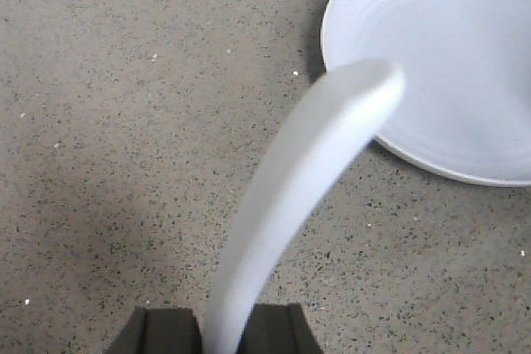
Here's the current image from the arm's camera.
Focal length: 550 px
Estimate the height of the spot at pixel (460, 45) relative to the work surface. 1.8cm
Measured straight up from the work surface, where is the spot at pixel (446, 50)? 1.8cm
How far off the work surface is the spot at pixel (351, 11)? 2.8cm
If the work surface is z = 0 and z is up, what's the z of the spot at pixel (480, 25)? 1.7cm
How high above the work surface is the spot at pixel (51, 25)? 0.0cm
